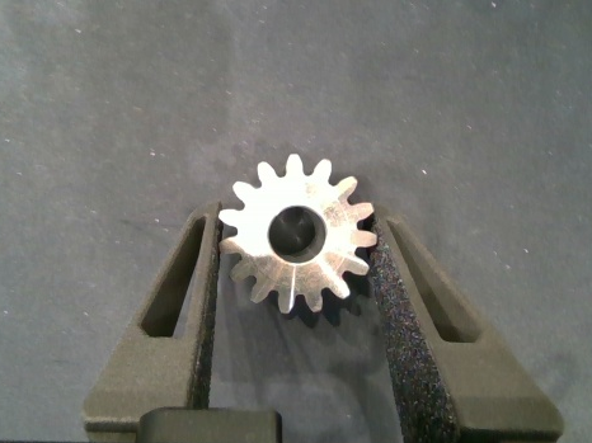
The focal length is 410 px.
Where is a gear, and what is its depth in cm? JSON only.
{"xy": [299, 239], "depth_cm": 12.7}
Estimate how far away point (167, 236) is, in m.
0.138
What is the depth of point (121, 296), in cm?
13.9
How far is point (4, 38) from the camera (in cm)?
13.4
